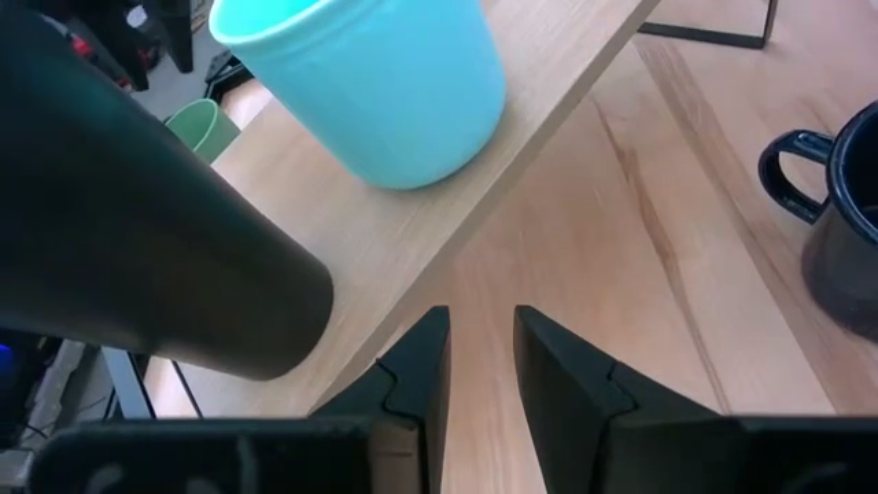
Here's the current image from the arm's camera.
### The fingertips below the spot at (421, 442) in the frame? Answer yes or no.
No

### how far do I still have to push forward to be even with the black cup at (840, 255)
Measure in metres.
0.086 metres

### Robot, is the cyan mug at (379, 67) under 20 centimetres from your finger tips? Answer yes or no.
Yes

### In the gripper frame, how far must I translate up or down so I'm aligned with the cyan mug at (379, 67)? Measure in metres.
0.062 metres up

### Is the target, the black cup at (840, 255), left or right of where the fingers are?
Right

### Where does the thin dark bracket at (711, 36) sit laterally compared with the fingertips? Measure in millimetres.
203 millimetres right

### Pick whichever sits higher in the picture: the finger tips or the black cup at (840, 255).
The black cup at (840, 255)

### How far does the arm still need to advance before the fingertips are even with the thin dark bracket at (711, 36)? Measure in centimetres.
29.3 centimetres

